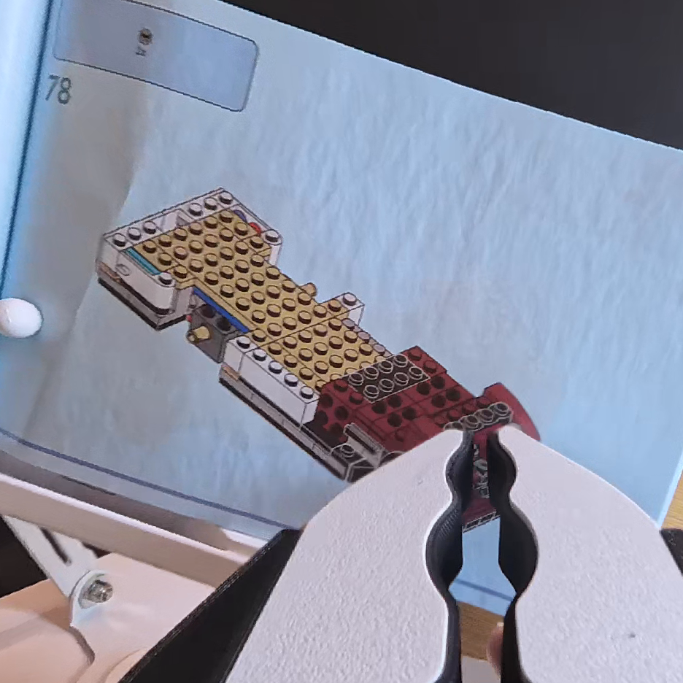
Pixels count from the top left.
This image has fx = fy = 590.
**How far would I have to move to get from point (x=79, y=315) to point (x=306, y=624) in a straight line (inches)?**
5.0 inches

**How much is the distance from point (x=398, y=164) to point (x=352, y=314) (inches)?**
1.5 inches

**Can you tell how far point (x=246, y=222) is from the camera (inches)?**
6.7 inches

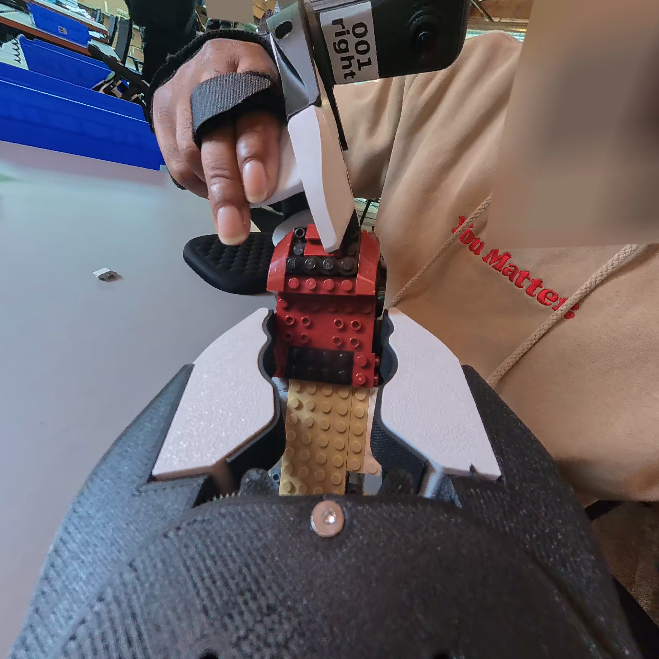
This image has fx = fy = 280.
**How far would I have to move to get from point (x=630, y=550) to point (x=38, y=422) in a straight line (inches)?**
73.4 inches

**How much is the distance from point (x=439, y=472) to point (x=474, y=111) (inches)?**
12.3 inches

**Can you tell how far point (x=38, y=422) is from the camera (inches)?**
6.7 inches

